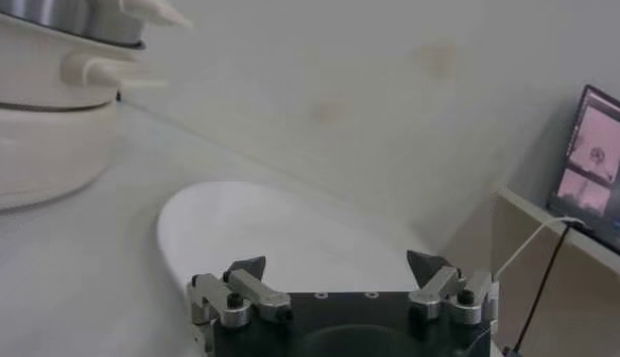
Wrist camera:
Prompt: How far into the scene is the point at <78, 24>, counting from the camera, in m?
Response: 0.245 m.

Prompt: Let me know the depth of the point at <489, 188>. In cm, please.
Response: 73.7 cm.

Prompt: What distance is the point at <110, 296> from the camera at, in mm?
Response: 249 mm.

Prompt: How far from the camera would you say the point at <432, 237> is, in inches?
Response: 30.0 in.

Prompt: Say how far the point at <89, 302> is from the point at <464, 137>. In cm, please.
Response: 67.7 cm.

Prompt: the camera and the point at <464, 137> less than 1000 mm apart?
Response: Yes.

